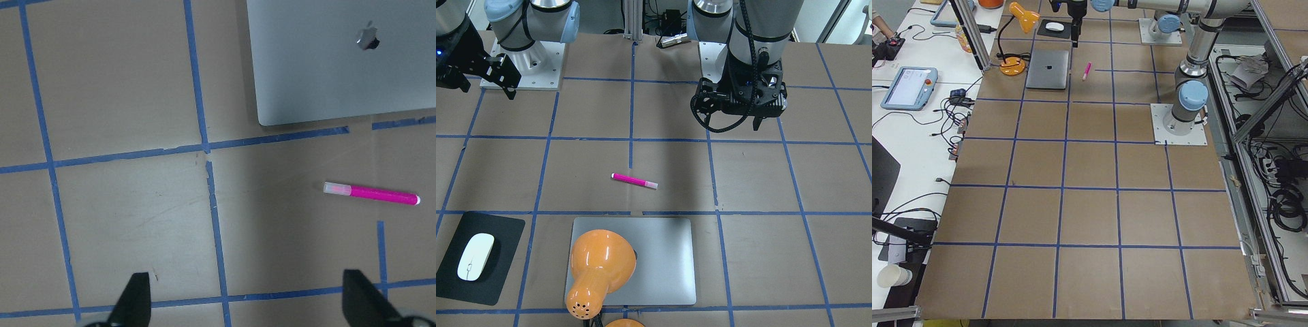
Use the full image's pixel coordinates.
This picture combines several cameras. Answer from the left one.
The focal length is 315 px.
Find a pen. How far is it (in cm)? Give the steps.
Location: (372, 194)
Endpoints: (324, 186), (419, 200)
Span in pixels = sqrt((419 - 324)^2 + (200 - 186)^2) = 96 px
Real span ≈ 13.6 cm
Depth = focal length * real span / span in pixels = 315 * 13.6 / 96 = 44.6 cm
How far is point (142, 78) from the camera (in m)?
0.46
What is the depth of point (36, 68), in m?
0.47
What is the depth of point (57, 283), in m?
0.51
